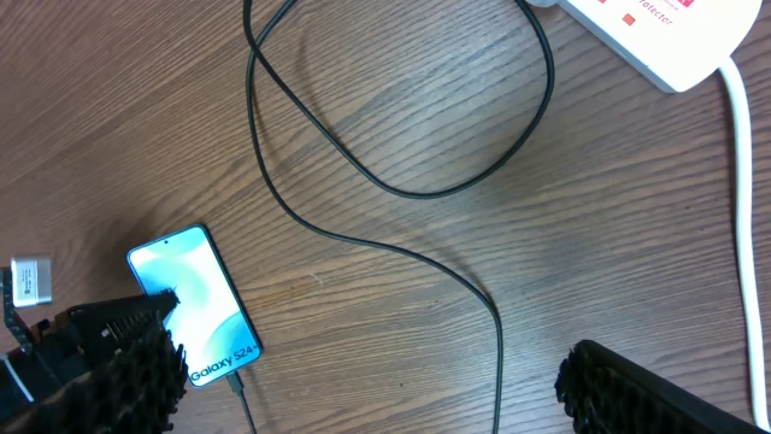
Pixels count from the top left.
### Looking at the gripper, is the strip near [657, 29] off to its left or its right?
right

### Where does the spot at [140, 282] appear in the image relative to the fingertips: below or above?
In the image, the spot at [140, 282] is above the fingertips.

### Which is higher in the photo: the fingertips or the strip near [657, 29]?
In the photo, the strip near [657, 29] appears higher than the fingertips.

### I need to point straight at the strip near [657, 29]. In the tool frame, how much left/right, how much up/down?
Go 0.169 m right and 0.076 m up.

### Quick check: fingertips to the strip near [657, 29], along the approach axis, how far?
Still 0.195 m.

